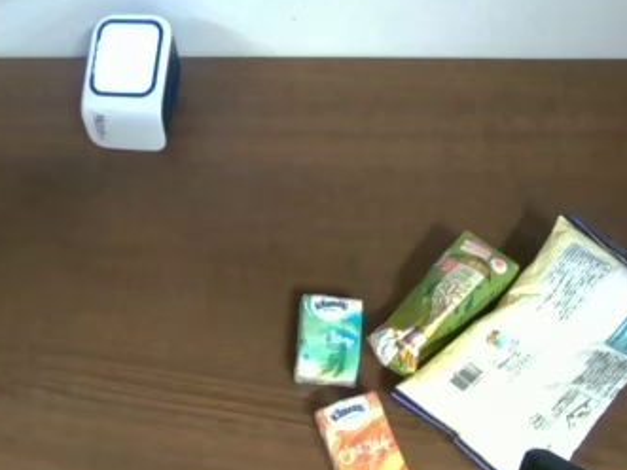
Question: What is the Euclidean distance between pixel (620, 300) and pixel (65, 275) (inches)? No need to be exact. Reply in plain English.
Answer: The straight-line distance between pixel (620, 300) and pixel (65, 275) is 19 in.

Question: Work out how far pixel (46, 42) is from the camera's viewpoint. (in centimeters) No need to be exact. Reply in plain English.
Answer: Pixel (46, 42) sits 72 cm from the camera.

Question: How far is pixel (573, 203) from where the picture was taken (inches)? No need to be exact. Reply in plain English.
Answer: Along the camera's viewing axis, pixel (573, 203) is 25 in out.

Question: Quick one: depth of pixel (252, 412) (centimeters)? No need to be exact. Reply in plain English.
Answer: From the lens, pixel (252, 412) is about 53 cm away.

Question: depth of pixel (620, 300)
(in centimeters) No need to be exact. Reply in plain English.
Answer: Relative to the camera, pixel (620, 300) sits at a depth of 53 cm.

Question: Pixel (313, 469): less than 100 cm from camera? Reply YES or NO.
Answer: YES.

